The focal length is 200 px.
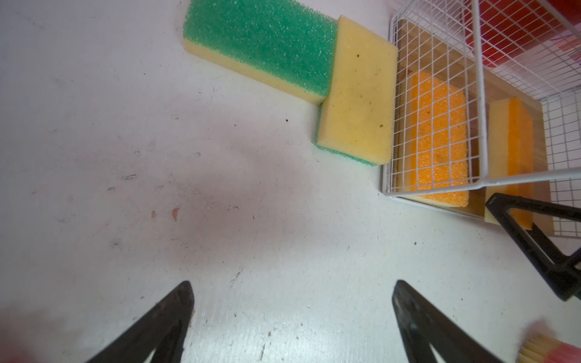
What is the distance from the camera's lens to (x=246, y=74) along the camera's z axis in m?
0.17

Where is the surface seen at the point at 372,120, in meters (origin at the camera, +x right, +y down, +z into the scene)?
(0.072, -0.048, 0.182)

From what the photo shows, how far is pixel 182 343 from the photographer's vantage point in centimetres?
8.7

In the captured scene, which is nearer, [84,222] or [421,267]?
[84,222]

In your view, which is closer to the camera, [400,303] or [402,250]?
[400,303]

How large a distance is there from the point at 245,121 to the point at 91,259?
0.13m

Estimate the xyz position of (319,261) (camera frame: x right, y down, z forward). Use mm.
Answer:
(22, 65, 169)

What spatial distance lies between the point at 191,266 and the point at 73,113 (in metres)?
0.12

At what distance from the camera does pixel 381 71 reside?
194 millimetres

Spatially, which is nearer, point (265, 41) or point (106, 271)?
point (106, 271)

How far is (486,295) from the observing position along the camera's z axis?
0.23 m

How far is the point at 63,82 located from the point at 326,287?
22.5 centimetres

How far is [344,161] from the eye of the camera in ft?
0.63

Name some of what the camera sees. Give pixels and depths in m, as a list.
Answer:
- yellow sponge (358, 91): 0.181 m

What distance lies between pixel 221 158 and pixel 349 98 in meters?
0.12

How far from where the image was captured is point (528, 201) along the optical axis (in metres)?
0.17

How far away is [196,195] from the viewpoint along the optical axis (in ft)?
0.47

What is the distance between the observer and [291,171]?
0.17 metres
